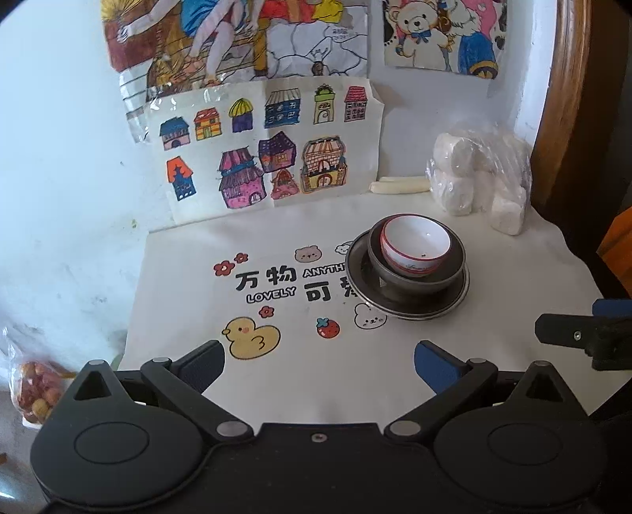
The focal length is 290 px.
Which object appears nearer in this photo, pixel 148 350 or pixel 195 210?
pixel 148 350

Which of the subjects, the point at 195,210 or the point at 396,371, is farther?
the point at 195,210

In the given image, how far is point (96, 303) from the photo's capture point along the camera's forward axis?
58.3cm

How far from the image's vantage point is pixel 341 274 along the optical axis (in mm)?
417

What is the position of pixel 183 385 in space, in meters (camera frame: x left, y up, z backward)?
(0.040, -0.033, -0.076)

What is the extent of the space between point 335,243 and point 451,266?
18.8 centimetres

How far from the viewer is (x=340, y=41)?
0.340 meters

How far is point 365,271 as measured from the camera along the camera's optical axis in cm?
38.4

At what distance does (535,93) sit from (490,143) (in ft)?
0.759

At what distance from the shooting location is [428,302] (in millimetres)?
339

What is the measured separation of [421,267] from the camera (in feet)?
1.088

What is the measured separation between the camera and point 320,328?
0.359 meters

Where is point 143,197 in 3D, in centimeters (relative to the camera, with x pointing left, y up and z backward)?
(31.3, 13.4, -44.5)

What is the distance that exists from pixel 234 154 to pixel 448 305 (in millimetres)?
393

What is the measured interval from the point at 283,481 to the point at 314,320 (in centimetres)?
32.4

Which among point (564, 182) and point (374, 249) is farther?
point (564, 182)

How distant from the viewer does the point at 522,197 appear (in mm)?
402

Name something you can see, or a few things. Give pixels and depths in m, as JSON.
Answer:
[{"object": "grey bowl", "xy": [418, 276], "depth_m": 0.337}, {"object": "white printed cloth", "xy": [276, 379], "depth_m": 0.315}]
